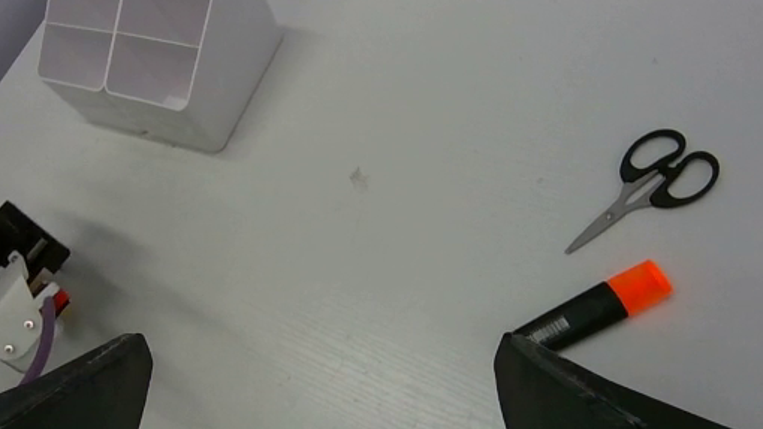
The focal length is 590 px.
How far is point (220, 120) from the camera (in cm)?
52.3
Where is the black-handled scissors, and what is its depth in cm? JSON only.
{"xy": [638, 177], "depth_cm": 41.1}
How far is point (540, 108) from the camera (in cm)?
45.8
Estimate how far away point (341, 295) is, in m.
0.450
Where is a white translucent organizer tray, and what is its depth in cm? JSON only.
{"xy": [154, 59], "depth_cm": 52.7}
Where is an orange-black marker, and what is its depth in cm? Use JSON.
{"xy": [638, 289], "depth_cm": 37.2}
